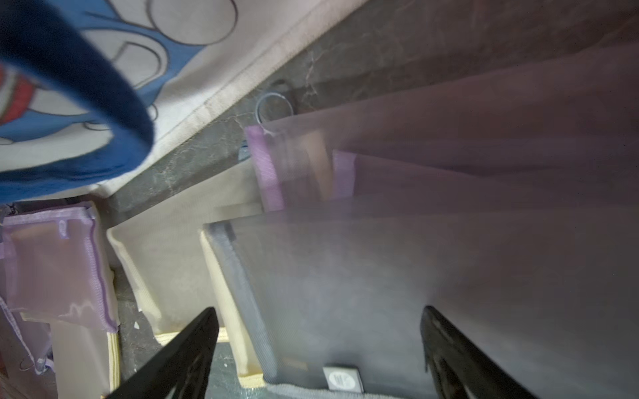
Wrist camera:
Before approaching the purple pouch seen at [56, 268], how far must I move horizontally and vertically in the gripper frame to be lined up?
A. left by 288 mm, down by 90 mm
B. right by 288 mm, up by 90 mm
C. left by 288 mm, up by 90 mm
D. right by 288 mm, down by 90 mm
A.
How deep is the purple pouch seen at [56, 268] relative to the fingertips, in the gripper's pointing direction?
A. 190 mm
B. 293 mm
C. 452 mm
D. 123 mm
D.
